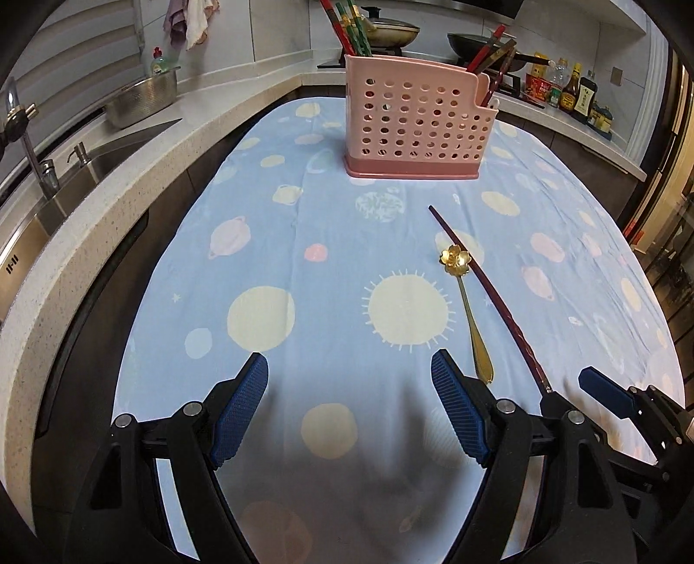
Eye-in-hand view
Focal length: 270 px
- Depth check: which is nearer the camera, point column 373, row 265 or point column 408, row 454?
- point column 408, row 454
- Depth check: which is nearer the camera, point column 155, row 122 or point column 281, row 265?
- point column 281, row 265
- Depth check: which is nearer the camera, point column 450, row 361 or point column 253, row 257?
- point column 450, row 361
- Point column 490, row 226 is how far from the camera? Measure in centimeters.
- 25.6 cm
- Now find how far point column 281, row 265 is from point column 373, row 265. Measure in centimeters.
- 7.6 cm
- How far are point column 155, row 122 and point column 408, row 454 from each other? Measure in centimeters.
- 70.9 cm
